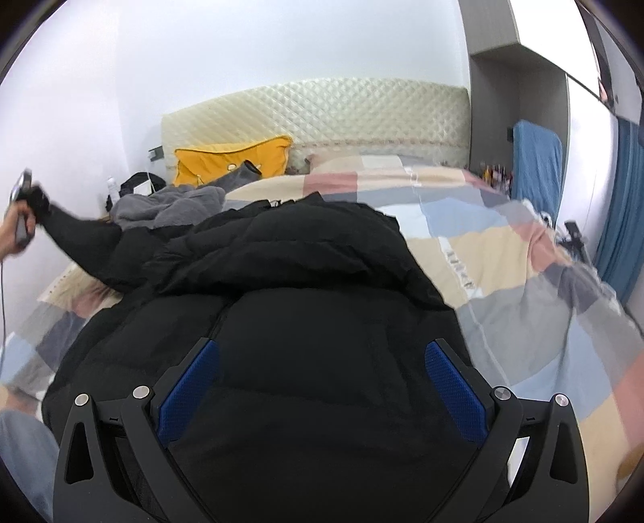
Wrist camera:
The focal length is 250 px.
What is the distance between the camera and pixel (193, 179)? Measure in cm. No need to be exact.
107 centimetres.
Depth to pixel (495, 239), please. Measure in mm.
481 millimetres.
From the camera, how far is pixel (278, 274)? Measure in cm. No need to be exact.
31 centimetres.
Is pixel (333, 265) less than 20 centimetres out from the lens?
No.
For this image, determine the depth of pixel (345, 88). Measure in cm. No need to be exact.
98 centimetres.
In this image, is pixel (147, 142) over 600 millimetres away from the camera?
Yes.
